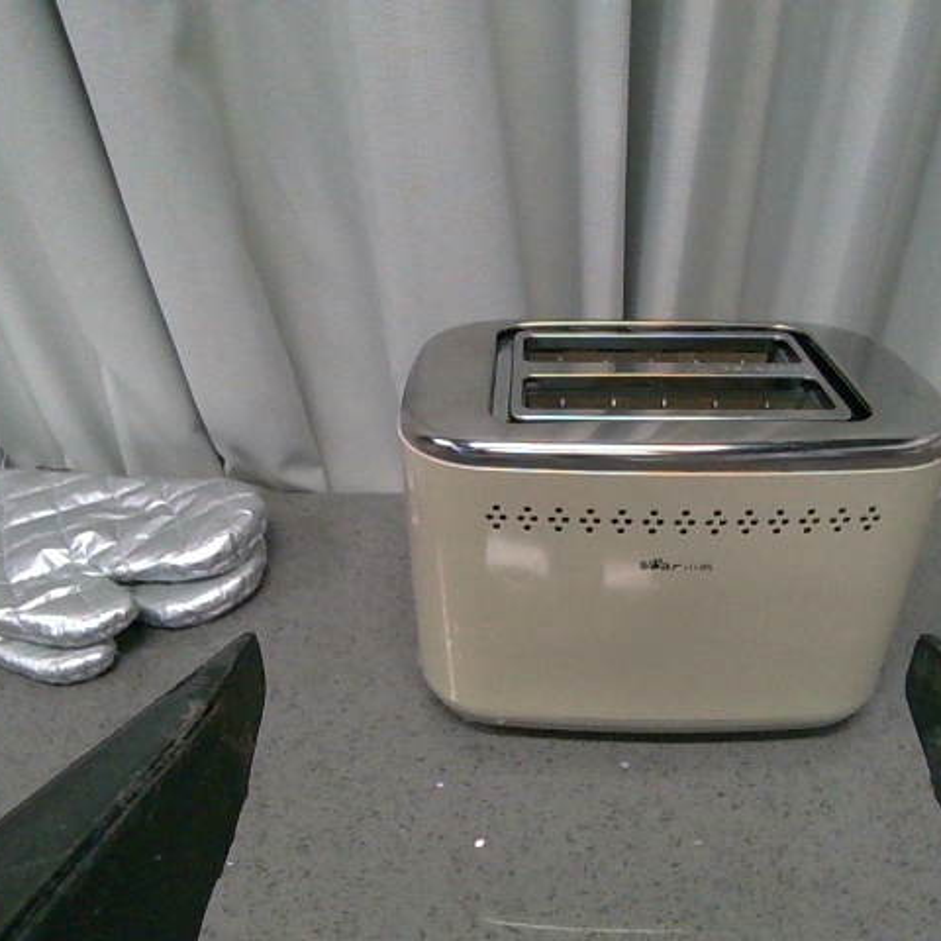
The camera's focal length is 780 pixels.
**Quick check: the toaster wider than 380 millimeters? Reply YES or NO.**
NO

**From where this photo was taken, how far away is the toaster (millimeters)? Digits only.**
330

